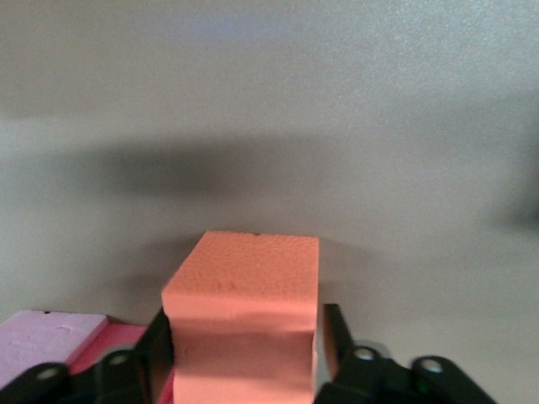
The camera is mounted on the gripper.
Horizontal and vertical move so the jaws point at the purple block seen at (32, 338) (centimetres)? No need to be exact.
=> 12 left, 3 down
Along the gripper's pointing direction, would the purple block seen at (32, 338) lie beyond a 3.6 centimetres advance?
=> no
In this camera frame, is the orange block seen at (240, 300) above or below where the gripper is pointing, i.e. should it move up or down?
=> up
